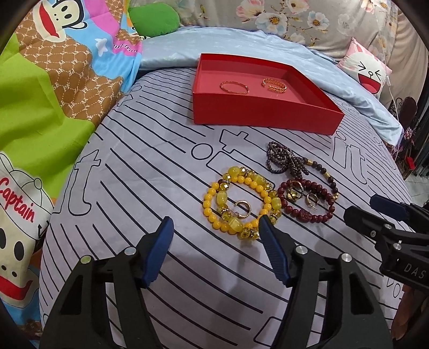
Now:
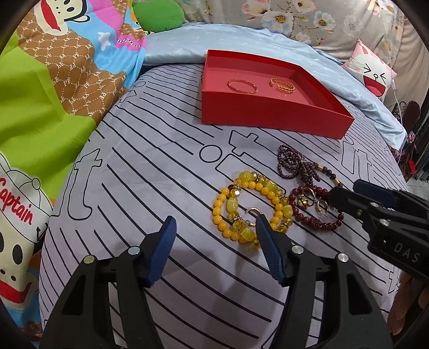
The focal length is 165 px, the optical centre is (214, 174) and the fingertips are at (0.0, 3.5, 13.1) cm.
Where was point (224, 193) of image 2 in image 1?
[214, 187]
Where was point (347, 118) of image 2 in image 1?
[339, 114]
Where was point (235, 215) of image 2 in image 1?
[224, 208]
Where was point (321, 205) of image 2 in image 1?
[311, 198]
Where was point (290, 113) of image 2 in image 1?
[281, 111]
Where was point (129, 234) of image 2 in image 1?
[126, 227]
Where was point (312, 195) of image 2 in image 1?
[300, 188]
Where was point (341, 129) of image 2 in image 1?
[333, 125]
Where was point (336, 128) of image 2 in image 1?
[327, 124]
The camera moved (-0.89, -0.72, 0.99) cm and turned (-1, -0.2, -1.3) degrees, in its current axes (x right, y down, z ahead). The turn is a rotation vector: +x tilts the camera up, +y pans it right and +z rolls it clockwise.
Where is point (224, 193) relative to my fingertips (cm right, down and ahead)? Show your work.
Match in image 1: (214, 187)
Lens distortion: small
With the camera's turn undone = (214, 187) rotated by (1, 0.2, 1.3) degrees = (214, 184)
Parallax in x = 214 − 224 = -10 px
Pixels from centre = 214 − 214 = 0 px
Depth = (focal length × move right − pixels from centre × move ahead) / parallax = (165 × (-0.89) − 0 × 0.99) / (-10) = (-146.85 − 0) / (-10) = -146.85 / (-10) = 14.7 cm
Right of the camera = (x − centre x) × depth / focal length = (224 − 214) × 14.7 / 165 = 0.9 cm
Down from the camera = (y − centre y) × depth / focal length = (193 − 174) × 14.7 / 165 = 1.7 cm
From the fingertips = (right, down, depth) − fingertips = (0.9, 1.7, 14.7) − (0.0, 3.5, 13.1) = (0.9, -1.8, 1.6) cm
Between the fingers? no
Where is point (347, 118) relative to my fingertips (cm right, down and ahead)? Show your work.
Match in image 1: (339, 114)
Lens distortion: too large to triangulate
Estimated depth ≈ 18.0 cm
Right of the camera ≈ 20.4 cm
Down from the camera ≈ -8.6 cm
From the fingertips = (right, down, depth) − fingertips = (20.4, -8.6, 18.0) − (0.0, 3.5, 13.1) = (20.4, -12.1, 4.9) cm
Between the fingers? no
